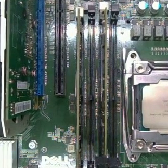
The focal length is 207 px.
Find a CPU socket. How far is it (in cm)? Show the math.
Location: (166, 107)
Edges: (165, 61), (165, 152)
Size in the image = 152 - 61 = 91 px
Actual size ≈ 8.3 cm
Depth = focal length × actual size / size in the image = 207 × 8.3 / 91 = 18.9 cm
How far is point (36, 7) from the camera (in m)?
0.177
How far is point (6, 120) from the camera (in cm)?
12.6
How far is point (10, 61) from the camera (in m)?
0.123
